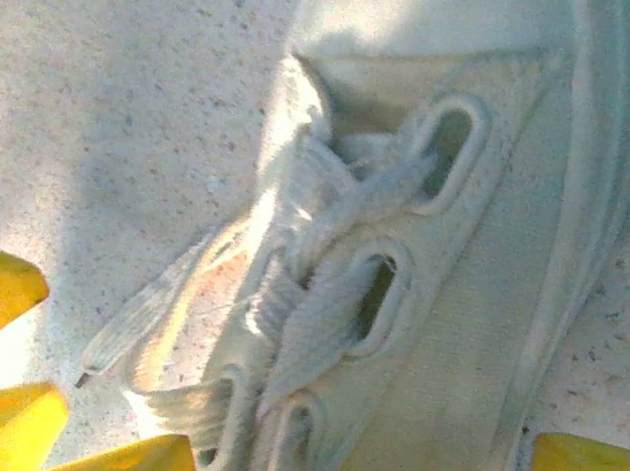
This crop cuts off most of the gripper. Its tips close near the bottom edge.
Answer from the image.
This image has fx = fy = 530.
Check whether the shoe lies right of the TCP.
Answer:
Yes
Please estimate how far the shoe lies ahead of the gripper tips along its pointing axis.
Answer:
3.4 cm
